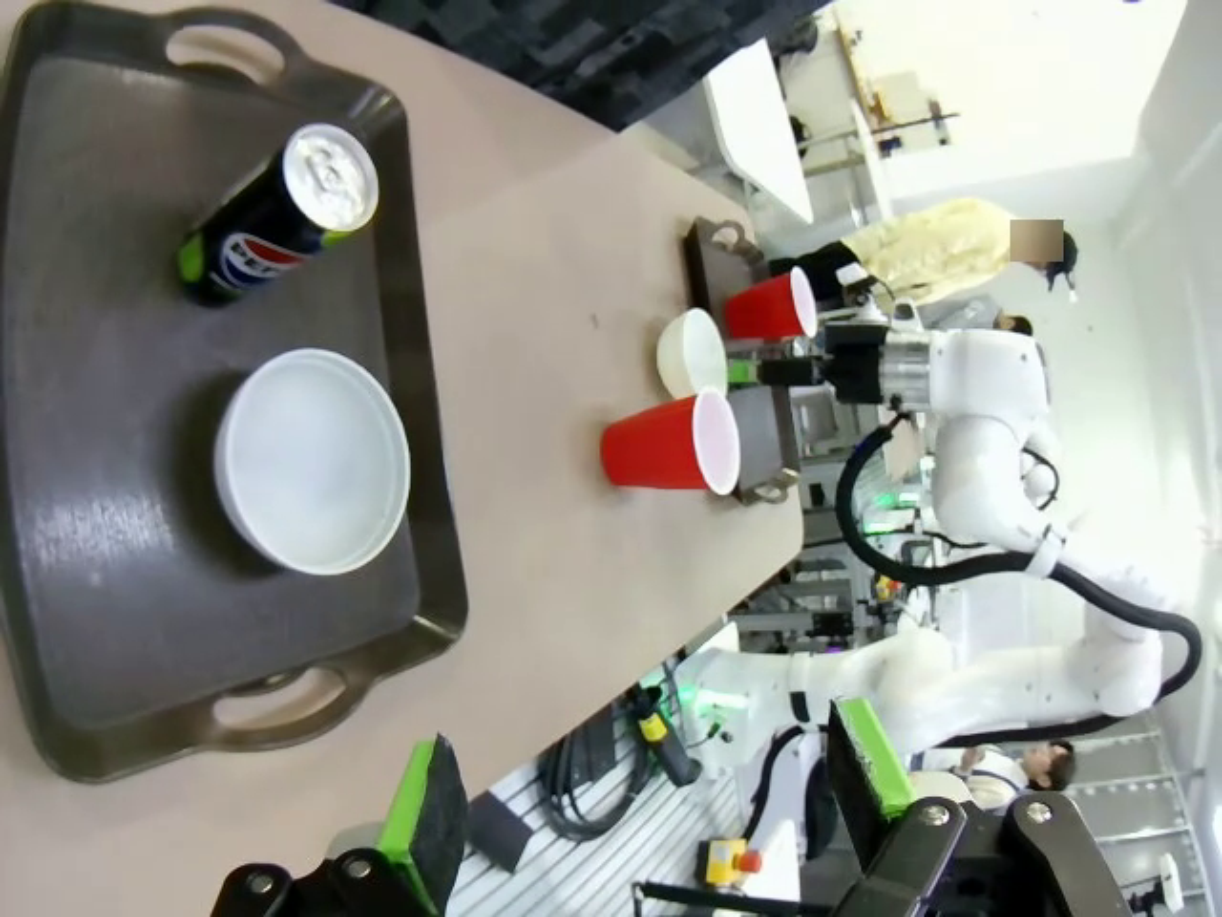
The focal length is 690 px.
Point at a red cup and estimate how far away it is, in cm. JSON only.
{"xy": [680, 444], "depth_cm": 62.0}
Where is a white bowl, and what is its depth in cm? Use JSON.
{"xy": [312, 463], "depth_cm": 37.2}
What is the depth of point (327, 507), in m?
0.375
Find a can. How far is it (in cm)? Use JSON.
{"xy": [312, 195], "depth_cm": 26.8}
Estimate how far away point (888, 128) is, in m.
3.746
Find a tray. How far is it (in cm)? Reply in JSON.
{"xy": [146, 616], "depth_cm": 29.2}
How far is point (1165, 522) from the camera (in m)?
3.365
